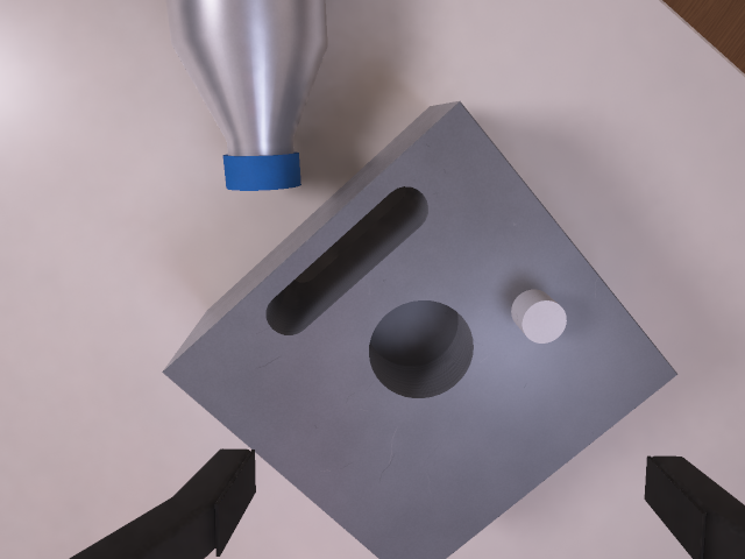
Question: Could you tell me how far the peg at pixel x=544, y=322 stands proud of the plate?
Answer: around 1.4 centimetres

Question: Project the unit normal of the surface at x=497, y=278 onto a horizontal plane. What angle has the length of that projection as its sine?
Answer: around 0 deg

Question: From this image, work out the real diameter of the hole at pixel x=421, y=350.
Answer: around 4.0 centimetres

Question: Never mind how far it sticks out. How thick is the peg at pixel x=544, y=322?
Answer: around 1.6 centimetres

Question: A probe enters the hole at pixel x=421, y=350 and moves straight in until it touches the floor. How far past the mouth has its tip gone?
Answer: around 3.0 centimetres

